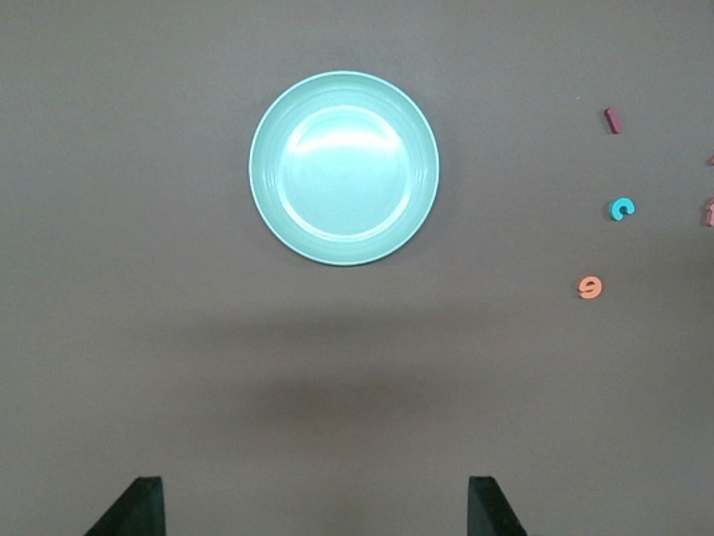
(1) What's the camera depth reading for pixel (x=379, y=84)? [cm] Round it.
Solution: Roughly 53 centimetres
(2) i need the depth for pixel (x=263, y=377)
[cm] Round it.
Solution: Roughly 59 centimetres
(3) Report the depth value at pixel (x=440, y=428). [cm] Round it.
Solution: Roughly 60 centimetres
